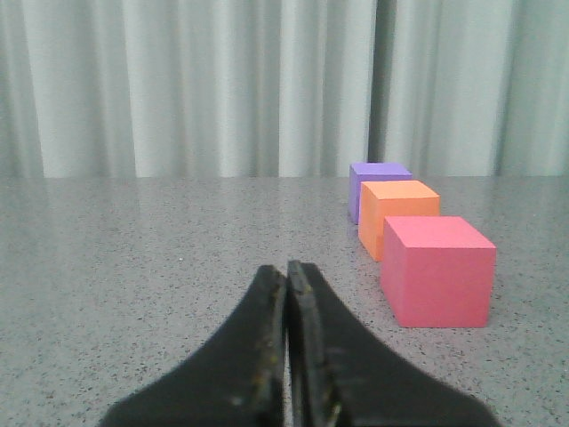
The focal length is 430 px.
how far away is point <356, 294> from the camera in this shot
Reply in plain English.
It's about 34.6 cm away.
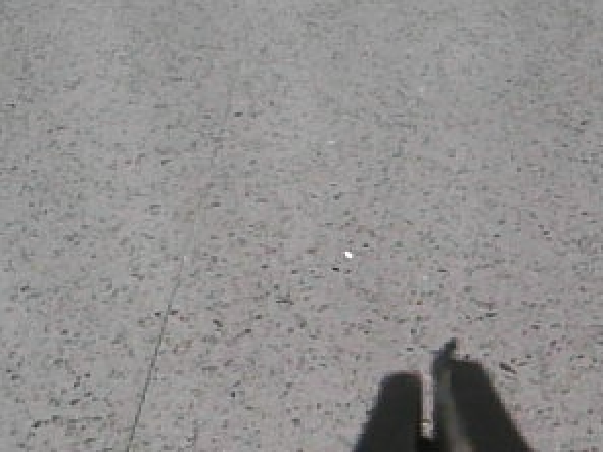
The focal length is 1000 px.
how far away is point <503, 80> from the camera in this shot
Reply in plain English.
It's about 48.0 cm away.
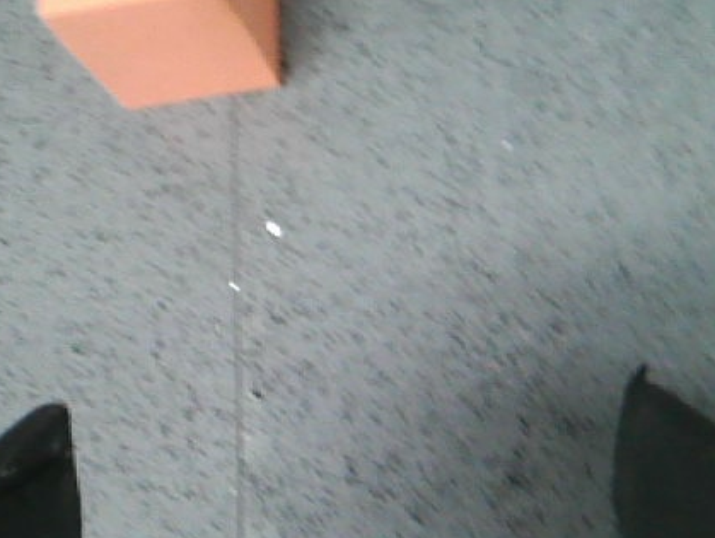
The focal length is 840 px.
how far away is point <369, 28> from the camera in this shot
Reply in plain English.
It's about 30.4 cm away.
